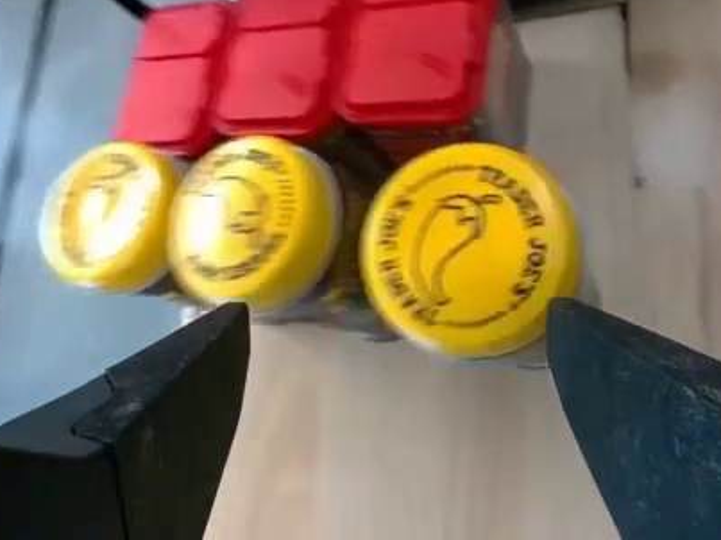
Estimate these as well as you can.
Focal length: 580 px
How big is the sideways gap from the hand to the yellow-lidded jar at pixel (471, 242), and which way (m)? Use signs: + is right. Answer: 0.017
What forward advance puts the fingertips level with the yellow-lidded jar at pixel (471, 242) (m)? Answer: 0.023
